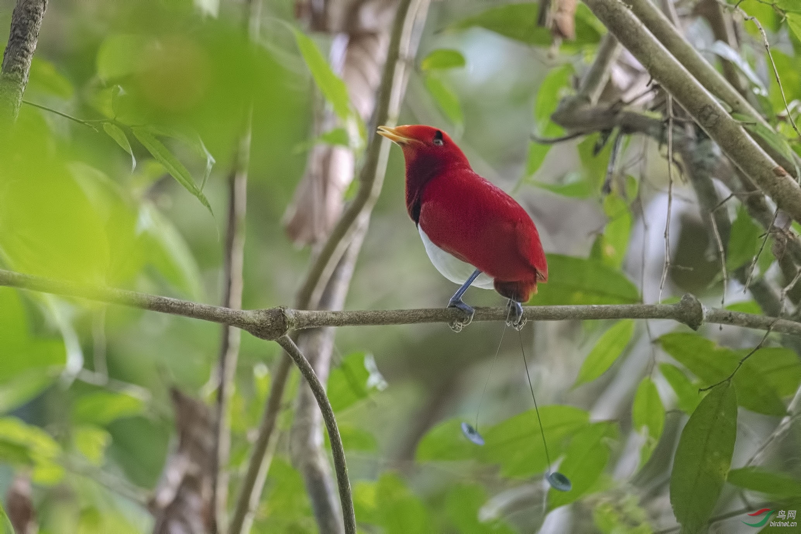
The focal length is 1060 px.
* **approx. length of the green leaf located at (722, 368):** 10cm
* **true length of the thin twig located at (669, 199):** 13cm
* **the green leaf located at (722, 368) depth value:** 73cm
